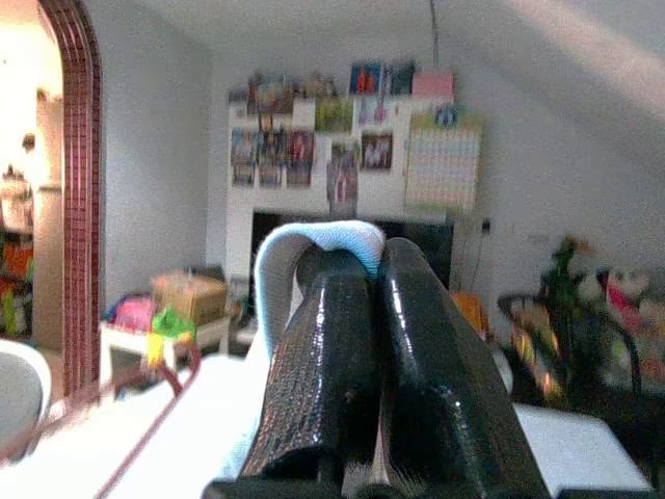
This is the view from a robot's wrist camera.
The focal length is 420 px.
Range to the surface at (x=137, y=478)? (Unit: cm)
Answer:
49
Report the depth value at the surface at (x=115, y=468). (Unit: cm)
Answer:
51
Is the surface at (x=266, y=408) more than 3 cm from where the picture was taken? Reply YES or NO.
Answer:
YES
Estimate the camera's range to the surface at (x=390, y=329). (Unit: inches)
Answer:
3
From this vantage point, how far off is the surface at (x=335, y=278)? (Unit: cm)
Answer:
7
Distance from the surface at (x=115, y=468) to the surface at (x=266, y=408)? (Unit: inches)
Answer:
23
